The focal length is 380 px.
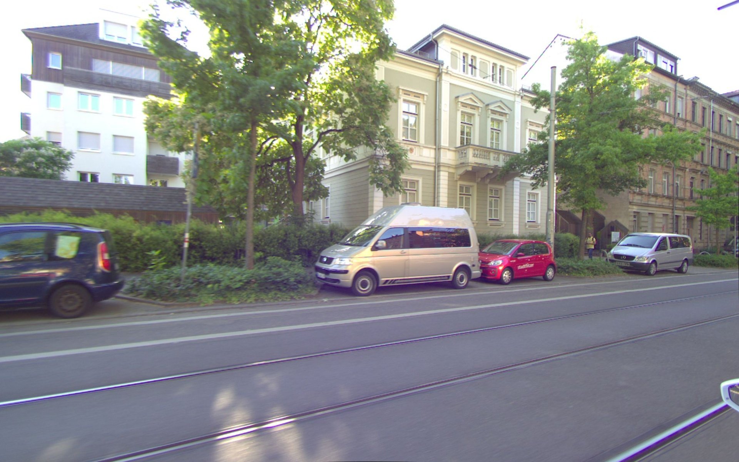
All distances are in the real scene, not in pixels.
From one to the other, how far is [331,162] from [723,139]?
42.7 meters

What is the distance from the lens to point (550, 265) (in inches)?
568

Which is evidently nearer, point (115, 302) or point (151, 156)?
point (115, 302)

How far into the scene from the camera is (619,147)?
16.9 metres

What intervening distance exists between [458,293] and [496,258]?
3.80 m

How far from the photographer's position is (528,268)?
538 inches

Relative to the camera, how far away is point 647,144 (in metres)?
14.9

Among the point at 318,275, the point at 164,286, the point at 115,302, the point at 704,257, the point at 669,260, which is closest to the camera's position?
the point at 115,302

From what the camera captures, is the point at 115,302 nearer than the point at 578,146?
Yes

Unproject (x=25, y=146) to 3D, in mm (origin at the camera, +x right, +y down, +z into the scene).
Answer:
(-18961, -4602, 20696)

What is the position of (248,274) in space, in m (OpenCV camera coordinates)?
(-2.91, 0.92, 8.89)

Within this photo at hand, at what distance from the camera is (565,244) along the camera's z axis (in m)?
23.0

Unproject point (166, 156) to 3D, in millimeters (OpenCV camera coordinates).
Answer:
(-16435, -5912, 30256)

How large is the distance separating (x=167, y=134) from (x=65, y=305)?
23.0 ft

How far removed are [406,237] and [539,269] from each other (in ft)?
21.1

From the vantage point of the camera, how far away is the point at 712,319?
705 centimetres

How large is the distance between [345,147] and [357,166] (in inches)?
170

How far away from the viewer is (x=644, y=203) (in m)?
31.1

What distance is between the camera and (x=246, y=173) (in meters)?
9.46

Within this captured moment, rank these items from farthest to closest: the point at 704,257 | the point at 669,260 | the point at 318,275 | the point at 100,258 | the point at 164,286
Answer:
the point at 704,257
the point at 669,260
the point at 318,275
the point at 164,286
the point at 100,258

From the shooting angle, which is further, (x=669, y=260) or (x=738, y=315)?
(x=669, y=260)

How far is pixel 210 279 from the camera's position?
349 inches

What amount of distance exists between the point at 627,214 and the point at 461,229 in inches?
970
